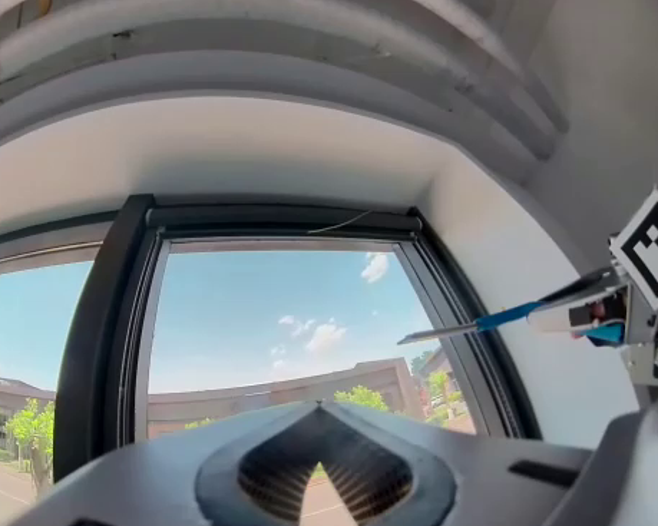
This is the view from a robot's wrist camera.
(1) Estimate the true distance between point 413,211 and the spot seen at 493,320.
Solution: ~25.2 inches
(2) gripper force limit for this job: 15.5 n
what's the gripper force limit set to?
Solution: the gripper force limit is 15.5 n.
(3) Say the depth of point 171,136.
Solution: ~16.1 inches
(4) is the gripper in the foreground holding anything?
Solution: no, it doesn't look like anything is held in the gripper in the foreground.
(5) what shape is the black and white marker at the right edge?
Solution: it looks like a square turned at an angle, partly cut off by the edge of the photo.
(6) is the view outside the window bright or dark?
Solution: bright
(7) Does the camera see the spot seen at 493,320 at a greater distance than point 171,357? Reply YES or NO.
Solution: NO
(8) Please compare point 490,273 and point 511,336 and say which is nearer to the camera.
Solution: point 511,336
